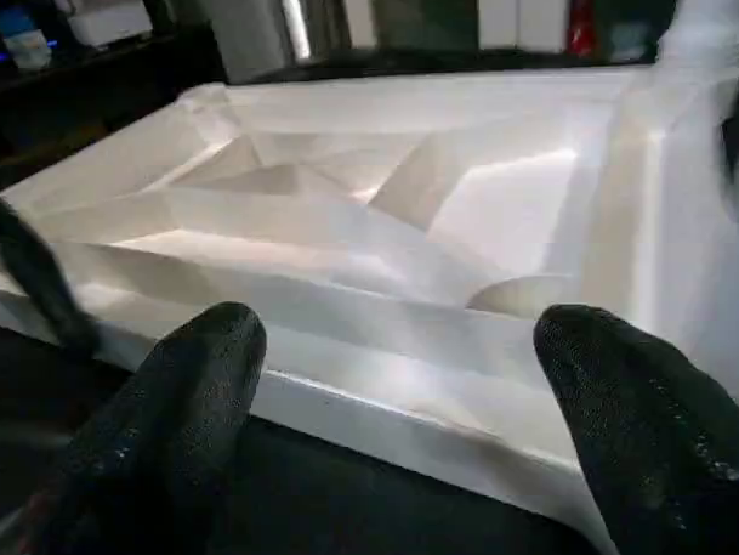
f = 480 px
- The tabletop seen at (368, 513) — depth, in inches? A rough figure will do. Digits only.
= 7
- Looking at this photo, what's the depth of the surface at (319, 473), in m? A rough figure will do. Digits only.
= 0.18
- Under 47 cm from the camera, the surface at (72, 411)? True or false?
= true
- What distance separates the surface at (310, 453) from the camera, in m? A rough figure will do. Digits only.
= 0.19
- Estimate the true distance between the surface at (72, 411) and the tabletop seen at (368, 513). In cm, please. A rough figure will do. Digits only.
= 16
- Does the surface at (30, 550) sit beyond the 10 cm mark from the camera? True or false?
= false
